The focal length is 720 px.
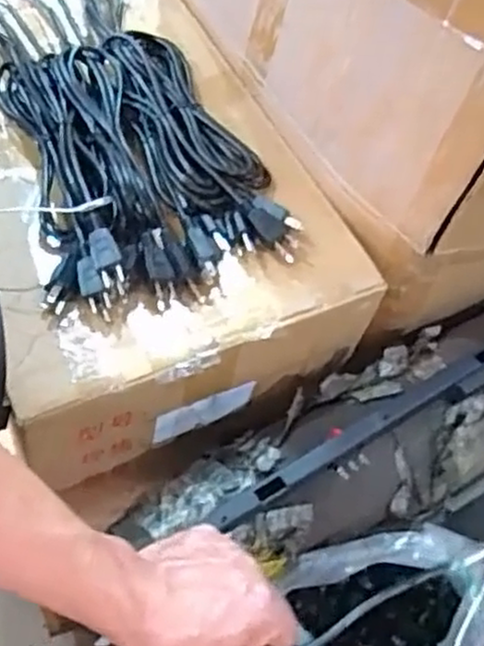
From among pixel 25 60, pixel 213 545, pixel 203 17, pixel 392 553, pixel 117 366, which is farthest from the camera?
pixel 203 17

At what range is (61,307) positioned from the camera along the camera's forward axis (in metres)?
0.589

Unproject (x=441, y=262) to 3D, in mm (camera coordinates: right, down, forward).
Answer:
(172, -56, 662)

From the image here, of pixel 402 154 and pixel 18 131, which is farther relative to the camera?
pixel 18 131

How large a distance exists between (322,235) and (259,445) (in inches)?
7.85

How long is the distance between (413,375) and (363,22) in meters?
0.312

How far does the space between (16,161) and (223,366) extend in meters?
0.285

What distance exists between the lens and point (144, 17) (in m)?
0.832

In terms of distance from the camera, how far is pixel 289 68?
68.5 centimetres

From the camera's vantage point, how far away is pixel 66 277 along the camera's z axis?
1.948 feet

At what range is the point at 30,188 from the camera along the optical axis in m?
0.659

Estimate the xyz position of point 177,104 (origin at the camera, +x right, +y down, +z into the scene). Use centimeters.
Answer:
(-6.5, -22.0, 70.8)

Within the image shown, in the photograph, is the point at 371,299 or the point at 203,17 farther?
the point at 203,17

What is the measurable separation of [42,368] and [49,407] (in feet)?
0.121

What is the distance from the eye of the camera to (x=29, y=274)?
64.1 cm

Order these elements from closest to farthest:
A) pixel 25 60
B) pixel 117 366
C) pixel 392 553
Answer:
pixel 117 366 < pixel 392 553 < pixel 25 60

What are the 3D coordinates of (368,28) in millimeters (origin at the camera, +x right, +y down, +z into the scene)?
(100, -239, 584)

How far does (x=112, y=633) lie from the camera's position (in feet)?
1.481

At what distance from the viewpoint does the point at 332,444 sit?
615 millimetres

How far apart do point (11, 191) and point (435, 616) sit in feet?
1.779

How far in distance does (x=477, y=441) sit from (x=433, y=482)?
0.055 m

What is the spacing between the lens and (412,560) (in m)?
0.635

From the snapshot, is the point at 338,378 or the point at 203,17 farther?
the point at 203,17
